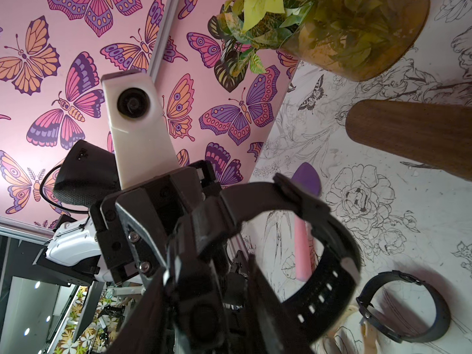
I need the distance between the fingertips and the black watch at (387,276). I need it in centimeters.
Answer: 26.4 cm
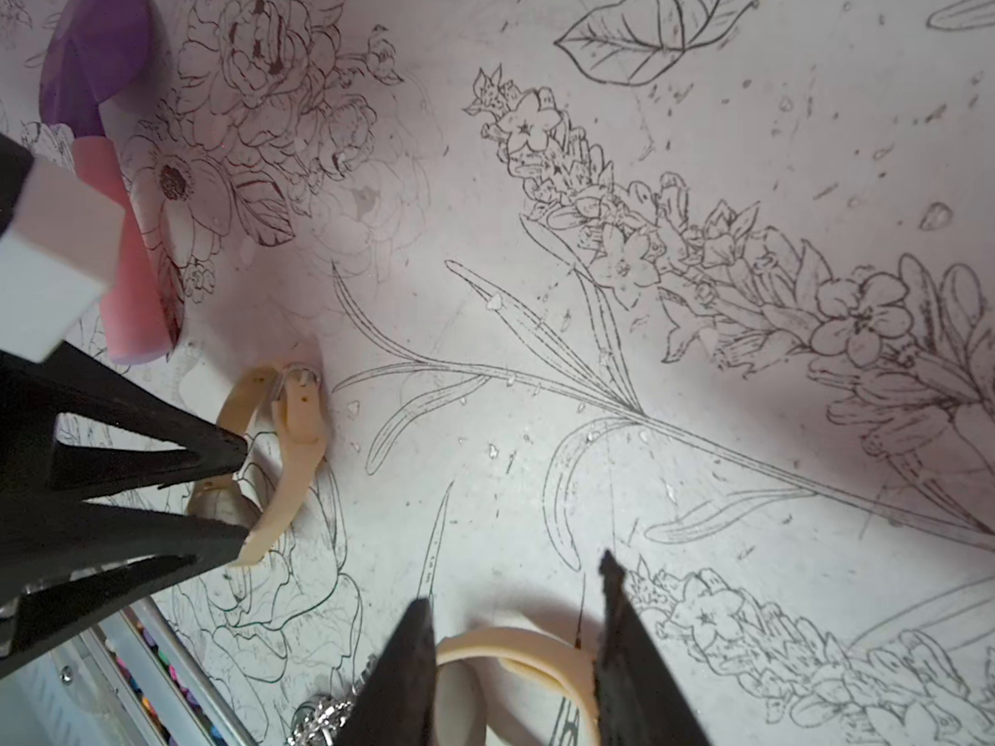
I need the distance between the fingertips and the cream-strapped watch at (532,652). I need it in centimeters.
Answer: 8.3 cm
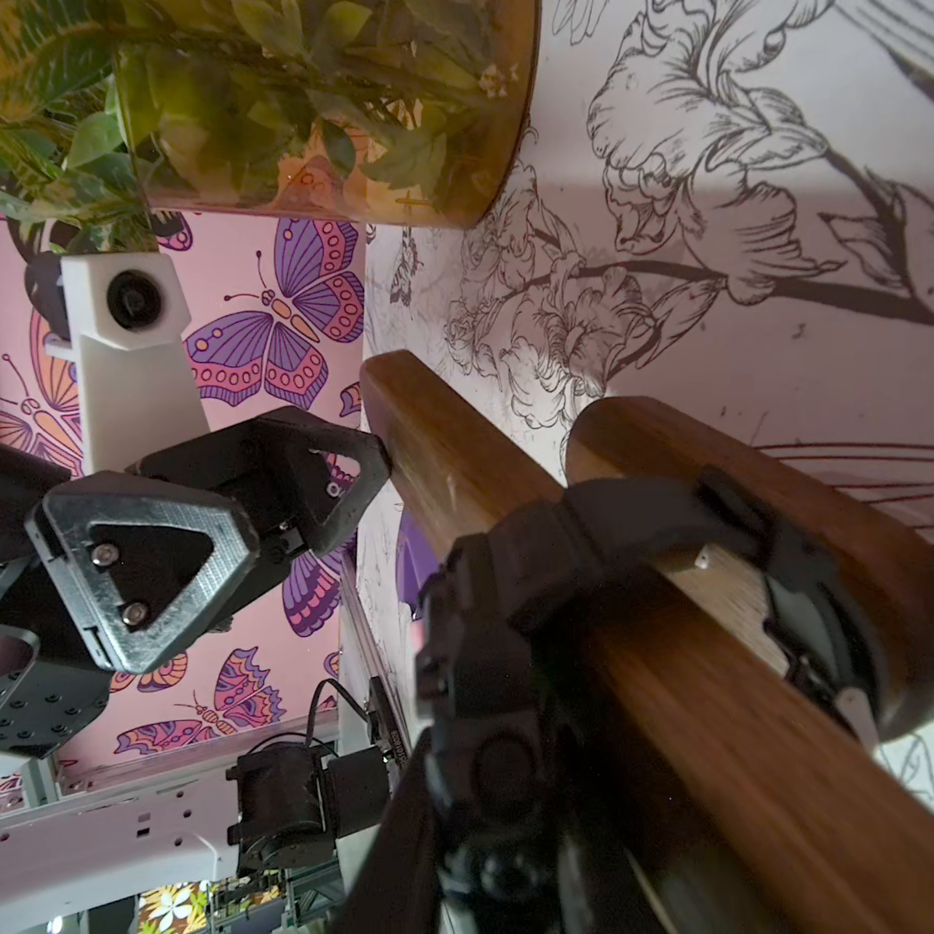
I need the distance between the fingertips and the brown wooden bar at (804,831). I need it in centimeters.
Answer: 5.2 cm
